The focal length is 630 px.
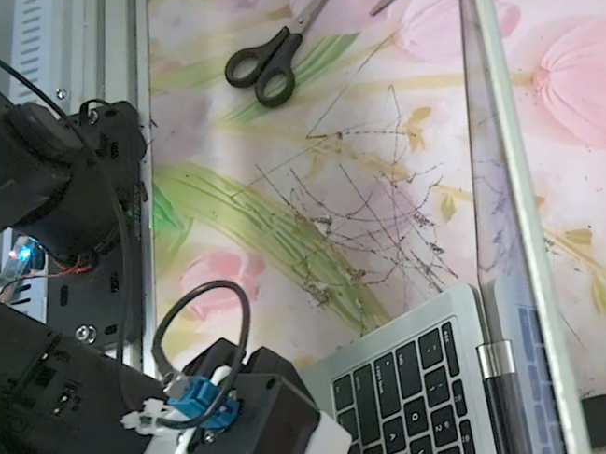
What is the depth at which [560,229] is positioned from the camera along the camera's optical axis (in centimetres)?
42.1

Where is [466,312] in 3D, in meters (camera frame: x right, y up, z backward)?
(0.082, -0.040, -0.305)

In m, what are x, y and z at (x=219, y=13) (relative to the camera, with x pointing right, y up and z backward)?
(-0.063, 0.176, -0.626)

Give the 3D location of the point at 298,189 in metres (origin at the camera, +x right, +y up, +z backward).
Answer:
(0.002, 0.026, -0.521)

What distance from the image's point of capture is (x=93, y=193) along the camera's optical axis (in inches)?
20.98

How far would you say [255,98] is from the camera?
57.3 cm

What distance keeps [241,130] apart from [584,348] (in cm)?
32.7

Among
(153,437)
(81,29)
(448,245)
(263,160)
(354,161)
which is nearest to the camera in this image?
(153,437)

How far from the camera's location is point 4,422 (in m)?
0.27

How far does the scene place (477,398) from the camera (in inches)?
11.28

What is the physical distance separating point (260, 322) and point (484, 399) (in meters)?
0.23

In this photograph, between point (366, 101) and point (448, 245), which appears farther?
point (366, 101)

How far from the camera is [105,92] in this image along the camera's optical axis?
0.64 meters

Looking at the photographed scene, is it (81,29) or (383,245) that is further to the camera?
(81,29)

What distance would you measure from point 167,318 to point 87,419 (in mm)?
202

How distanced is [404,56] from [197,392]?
38.0 centimetres

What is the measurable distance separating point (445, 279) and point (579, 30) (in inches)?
8.67

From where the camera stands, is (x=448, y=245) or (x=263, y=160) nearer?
(x=448, y=245)

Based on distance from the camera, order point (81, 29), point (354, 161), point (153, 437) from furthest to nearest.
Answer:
1. point (81, 29)
2. point (354, 161)
3. point (153, 437)

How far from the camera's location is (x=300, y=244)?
502 millimetres

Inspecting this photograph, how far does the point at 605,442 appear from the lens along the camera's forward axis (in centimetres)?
35.3

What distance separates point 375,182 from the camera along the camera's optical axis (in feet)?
1.63

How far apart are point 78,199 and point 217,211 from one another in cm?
9.2
